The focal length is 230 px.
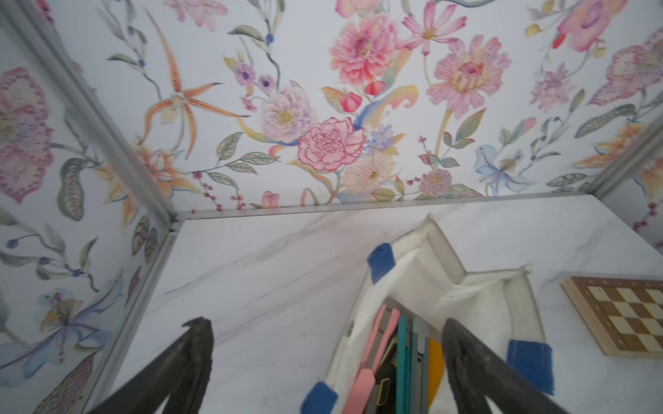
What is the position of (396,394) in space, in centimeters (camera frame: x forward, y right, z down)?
(33.7, 10.0, 26.3)

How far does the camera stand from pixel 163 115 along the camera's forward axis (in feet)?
1.500

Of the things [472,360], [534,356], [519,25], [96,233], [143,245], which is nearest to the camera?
[472,360]

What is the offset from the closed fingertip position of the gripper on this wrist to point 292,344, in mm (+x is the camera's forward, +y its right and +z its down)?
(312, -63, 184)

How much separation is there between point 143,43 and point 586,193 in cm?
111.7

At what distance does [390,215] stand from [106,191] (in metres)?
0.624

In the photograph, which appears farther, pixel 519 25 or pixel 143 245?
pixel 143 245

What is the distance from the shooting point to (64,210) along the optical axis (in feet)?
1.289

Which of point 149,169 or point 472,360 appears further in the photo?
point 149,169

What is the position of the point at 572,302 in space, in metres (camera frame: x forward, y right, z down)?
(0.444, 0.467, 0.181)

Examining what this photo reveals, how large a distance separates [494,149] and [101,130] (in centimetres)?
86.0

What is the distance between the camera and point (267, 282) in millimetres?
482

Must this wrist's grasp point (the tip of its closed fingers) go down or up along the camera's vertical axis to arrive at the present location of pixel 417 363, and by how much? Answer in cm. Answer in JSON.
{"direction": "down", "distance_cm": 19.1}

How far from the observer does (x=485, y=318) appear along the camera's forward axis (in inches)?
10.37

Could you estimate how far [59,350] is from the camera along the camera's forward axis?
379 mm

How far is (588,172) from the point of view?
64.1cm

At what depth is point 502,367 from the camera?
0.068 metres

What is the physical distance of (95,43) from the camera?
0.371 metres

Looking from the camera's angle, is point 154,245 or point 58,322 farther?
point 154,245

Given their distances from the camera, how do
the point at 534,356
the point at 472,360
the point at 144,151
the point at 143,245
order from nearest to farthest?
the point at 472,360 → the point at 534,356 → the point at 144,151 → the point at 143,245

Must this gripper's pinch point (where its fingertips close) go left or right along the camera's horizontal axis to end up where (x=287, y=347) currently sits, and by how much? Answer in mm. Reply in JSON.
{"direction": "left", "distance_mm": 71}

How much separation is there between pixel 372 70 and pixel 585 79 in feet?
1.459

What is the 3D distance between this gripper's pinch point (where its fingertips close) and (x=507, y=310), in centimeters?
25.1

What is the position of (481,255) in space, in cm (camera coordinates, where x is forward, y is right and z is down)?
(51.6, 34.0, 11.3)

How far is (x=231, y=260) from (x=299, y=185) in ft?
0.757

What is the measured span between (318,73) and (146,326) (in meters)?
0.543

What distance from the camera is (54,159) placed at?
0.380 m
